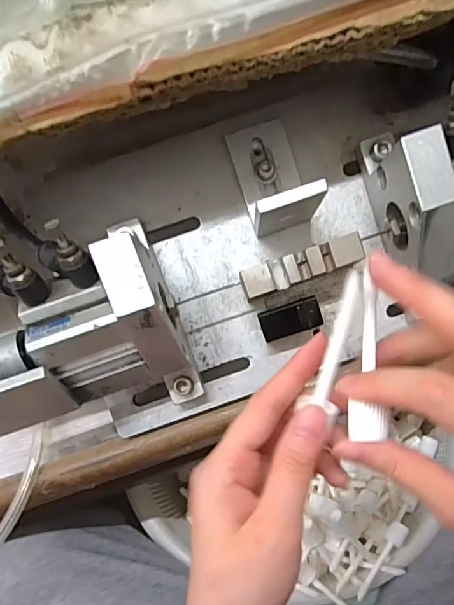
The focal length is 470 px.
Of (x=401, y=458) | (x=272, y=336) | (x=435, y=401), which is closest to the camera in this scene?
(x=435, y=401)

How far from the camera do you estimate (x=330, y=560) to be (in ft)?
1.282

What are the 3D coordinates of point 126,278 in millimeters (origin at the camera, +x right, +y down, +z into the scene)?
(-46, -8, 234)

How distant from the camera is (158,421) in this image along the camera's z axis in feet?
0.977

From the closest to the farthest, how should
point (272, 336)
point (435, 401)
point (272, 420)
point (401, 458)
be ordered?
1. point (435, 401)
2. point (401, 458)
3. point (272, 420)
4. point (272, 336)

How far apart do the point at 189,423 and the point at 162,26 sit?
0.207 meters

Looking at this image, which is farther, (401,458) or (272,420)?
(272,420)

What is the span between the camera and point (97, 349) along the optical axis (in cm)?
25.0

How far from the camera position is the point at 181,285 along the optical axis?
0.302 m

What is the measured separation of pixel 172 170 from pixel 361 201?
11.8 centimetres

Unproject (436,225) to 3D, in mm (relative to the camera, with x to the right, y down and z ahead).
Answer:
(106, -36, 238)

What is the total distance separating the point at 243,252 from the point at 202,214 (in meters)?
0.034

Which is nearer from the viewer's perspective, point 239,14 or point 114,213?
point 239,14

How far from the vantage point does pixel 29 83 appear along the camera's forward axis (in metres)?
0.222

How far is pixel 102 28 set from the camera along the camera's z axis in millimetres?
223

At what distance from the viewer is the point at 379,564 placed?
39.7cm

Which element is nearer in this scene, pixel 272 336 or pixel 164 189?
pixel 272 336

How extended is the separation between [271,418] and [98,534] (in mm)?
275

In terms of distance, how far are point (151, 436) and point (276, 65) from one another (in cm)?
21.4

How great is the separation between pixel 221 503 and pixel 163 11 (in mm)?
202

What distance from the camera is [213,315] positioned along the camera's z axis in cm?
30.0

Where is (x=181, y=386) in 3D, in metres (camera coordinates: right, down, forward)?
(-0.027, 0.052, 0.279)

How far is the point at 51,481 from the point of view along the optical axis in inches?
11.85
